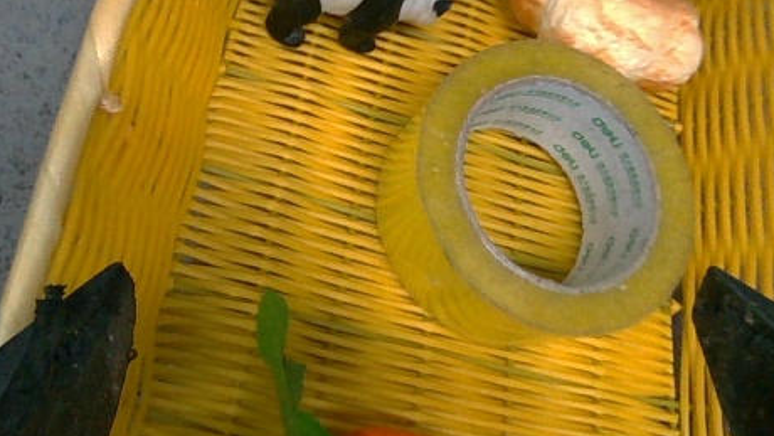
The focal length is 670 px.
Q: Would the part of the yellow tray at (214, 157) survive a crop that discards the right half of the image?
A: yes
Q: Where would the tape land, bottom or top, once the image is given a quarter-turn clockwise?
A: bottom
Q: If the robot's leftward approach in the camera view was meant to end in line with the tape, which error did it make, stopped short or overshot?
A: overshot
